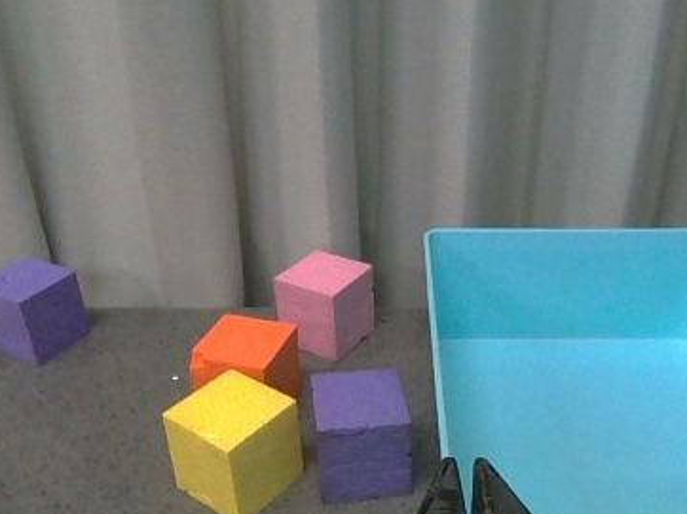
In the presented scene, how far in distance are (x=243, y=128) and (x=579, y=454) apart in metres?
0.384

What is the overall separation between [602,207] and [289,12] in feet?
1.018

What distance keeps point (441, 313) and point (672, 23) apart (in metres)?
0.295

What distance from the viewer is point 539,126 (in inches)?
26.42

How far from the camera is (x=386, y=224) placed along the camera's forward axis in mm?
706

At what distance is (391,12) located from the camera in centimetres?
62.6

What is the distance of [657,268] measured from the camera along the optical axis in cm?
59.7

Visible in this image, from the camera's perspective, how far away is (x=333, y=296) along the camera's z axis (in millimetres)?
594

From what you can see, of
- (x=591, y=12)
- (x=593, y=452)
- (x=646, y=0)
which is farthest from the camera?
(x=591, y=12)

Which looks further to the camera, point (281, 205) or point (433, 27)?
point (281, 205)

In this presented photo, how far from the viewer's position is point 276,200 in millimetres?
680

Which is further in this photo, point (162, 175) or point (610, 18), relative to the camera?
point (162, 175)

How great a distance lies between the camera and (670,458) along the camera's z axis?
0.490 metres

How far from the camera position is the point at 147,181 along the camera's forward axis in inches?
25.47

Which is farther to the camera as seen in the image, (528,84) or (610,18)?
(528,84)

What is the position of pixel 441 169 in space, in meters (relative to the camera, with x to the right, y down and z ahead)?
(0.085, -0.075, 0.658)

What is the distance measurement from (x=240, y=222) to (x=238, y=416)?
288 mm

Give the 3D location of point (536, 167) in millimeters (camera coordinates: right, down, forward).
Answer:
(176, -81, 687)

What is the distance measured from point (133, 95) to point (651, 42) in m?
0.406

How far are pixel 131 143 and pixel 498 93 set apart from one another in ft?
1.001

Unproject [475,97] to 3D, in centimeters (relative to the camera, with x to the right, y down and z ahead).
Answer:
(10.7, -12.8, 61.6)

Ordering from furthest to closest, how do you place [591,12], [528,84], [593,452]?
[528,84] → [591,12] → [593,452]

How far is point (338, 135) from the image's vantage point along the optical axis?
634 millimetres
